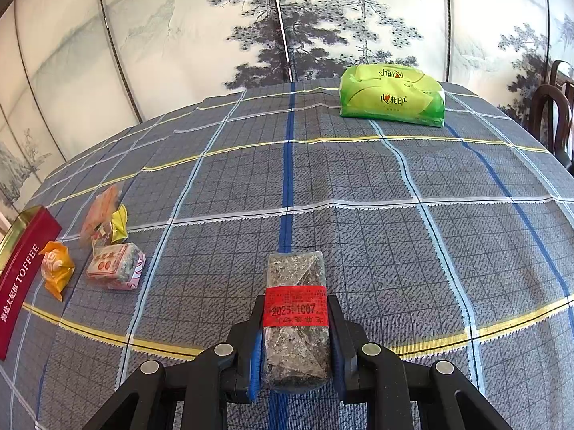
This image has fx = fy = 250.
<question>The grey plaid cloth located at (x=375, y=227) won't move. To reach it, does the grey bar go up or down in the image?</question>
<answer>up</answer>
<question>Picture-wise, is the grey plaid cloth located at (x=375, y=227) up or down from the green tissue pack?</question>
<answer>down</answer>
<question>Looking at this image, is the grey bar placed to the right or the left of the green tissue pack?</question>
<answer>left</answer>
<question>With respect to the camera, is the grey bar moved farther or closer when it's brought to the grey plaid cloth located at (x=375, y=227)?</question>
<answer>farther</answer>
<question>Tell me: right or left, which way does the grey plaid cloth located at (x=375, y=227) have to move to be centred across the width of the photo?</question>
<answer>left</answer>
<question>With the gripper camera view in mind, would the grey bar be wider than 40 mm? Reply YES or NO.</question>
<answer>NO</answer>
